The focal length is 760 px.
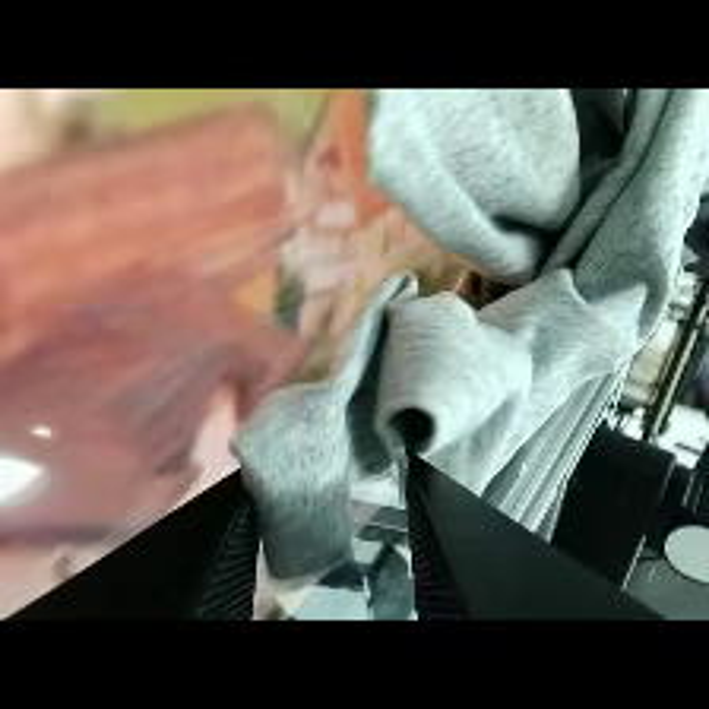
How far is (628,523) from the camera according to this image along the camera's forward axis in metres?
0.646

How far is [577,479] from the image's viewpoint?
26.29 inches

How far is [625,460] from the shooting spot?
646 mm

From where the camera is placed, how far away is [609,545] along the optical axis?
65.8cm

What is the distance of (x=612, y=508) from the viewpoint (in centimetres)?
65.3

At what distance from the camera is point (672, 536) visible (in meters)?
0.622
